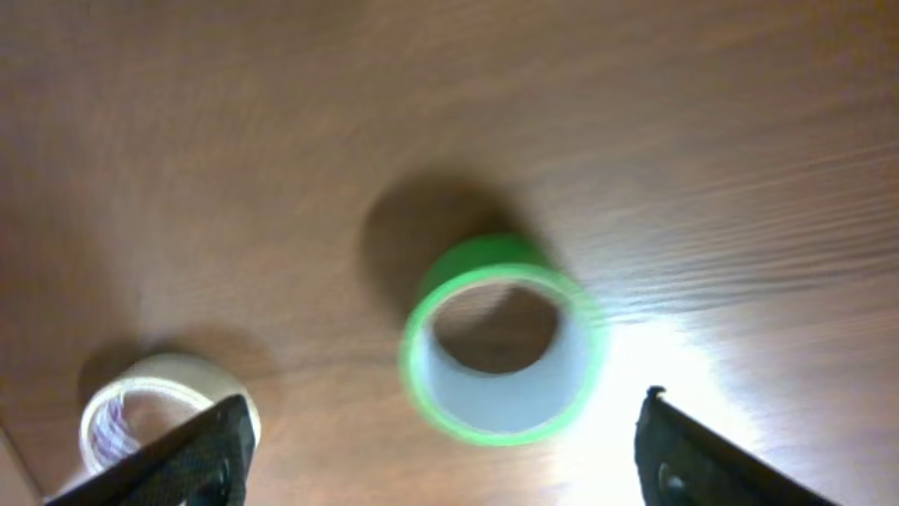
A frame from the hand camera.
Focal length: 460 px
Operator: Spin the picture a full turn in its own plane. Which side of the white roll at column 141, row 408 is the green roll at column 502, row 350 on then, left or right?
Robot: right
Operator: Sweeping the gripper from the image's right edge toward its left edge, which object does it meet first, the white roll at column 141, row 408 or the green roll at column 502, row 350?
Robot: the green roll
